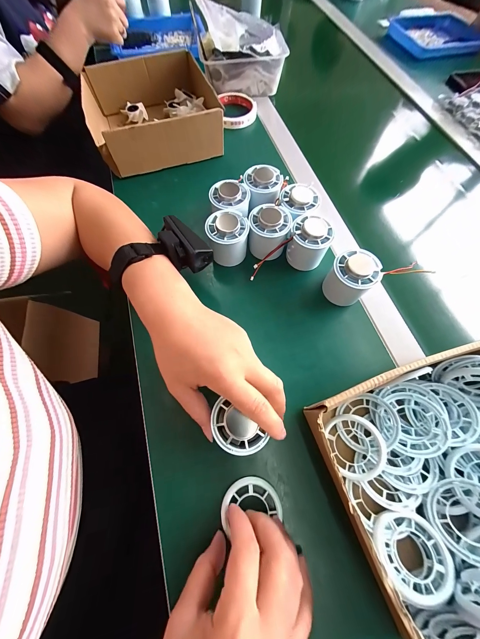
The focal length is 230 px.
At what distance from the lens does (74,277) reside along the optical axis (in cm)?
78.3

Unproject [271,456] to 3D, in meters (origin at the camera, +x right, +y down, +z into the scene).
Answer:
(0.033, 0.145, 0.247)

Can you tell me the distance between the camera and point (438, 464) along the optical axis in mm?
220

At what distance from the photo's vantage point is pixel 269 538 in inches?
7.18

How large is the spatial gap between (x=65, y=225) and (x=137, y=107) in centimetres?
32.3

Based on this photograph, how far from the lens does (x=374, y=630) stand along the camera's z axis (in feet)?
0.657

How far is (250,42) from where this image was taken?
0.422m

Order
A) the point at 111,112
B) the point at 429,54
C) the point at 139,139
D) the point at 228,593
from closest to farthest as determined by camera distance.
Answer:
the point at 228,593
the point at 139,139
the point at 111,112
the point at 429,54

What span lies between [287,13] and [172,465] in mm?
1434

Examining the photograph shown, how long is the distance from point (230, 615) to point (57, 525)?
14.9 centimetres

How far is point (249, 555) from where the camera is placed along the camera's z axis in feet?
0.550

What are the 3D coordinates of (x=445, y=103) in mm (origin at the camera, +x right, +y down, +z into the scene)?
(425, -446, 482)

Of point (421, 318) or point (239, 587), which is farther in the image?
point (421, 318)

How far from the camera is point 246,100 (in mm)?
469

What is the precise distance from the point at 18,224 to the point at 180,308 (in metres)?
0.177

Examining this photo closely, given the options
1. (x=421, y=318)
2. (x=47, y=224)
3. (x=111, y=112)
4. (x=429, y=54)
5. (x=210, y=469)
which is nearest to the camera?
(x=210, y=469)

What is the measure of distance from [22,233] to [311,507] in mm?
406

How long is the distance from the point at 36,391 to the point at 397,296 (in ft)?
1.387

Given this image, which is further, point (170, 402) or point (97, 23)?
point (97, 23)

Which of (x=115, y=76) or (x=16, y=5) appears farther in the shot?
(x=16, y=5)

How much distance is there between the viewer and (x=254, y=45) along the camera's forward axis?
414 mm

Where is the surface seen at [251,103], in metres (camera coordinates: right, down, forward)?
(0.023, -0.422, 0.456)

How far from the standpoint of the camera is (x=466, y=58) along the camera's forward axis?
0.597 metres
